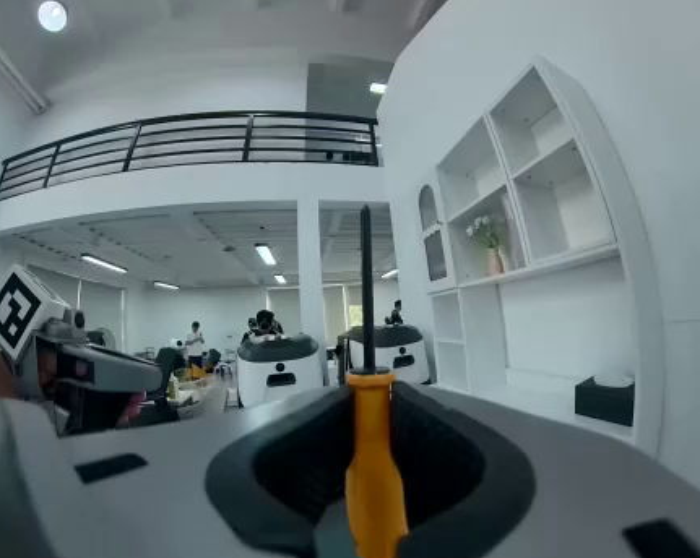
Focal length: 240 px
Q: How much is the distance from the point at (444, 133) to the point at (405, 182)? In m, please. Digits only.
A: 0.66
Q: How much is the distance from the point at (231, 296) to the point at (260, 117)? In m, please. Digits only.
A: 4.38
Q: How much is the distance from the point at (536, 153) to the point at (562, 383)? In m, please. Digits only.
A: 0.92
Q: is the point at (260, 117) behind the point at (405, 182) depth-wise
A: Yes
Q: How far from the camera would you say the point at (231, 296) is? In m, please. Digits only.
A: 5.78
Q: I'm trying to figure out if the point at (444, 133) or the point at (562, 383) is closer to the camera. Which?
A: point at (562, 383)
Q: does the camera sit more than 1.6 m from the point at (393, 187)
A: Yes
